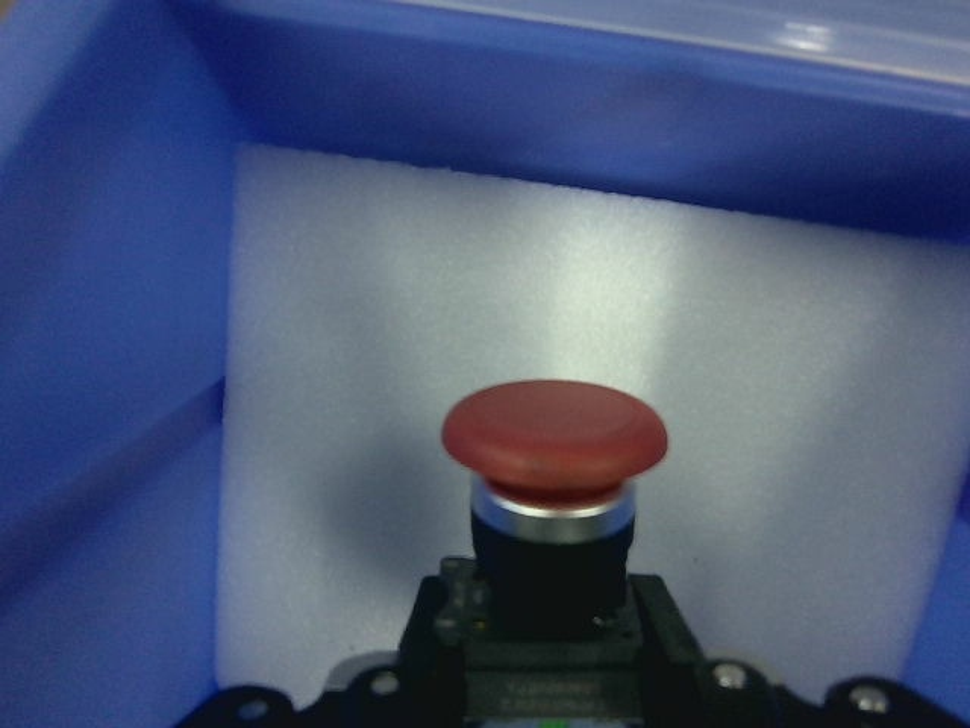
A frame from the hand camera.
From the hand's current position, the white foam is to the right.
The gap from the gripper tips to the red-capped button is around 0.055 m.
Moving straight along its axis, the tool tip reaches the level of the white foam after 0.009 m.
In the tool frame, the up-or-down offset from the tool line to the white foam is 0.060 m up.
